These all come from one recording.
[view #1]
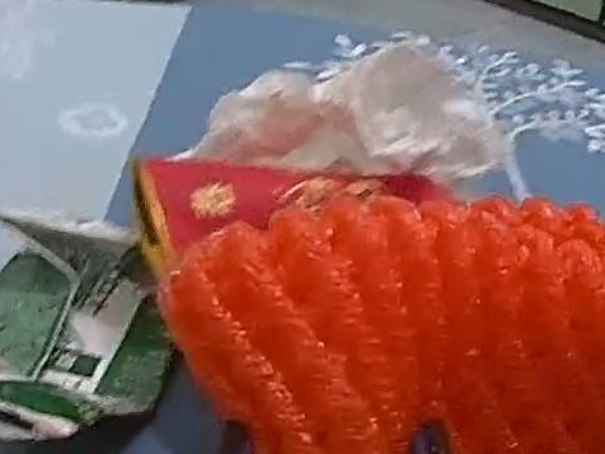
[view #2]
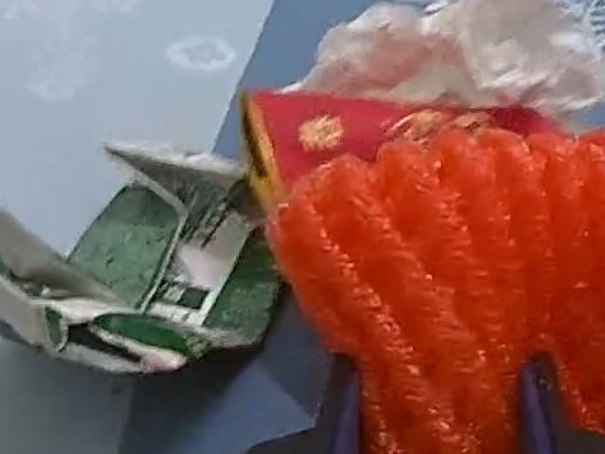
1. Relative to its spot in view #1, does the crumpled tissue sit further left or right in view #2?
Right
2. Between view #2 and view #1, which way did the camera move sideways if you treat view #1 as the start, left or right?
Left
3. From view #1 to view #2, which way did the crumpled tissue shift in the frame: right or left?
Right
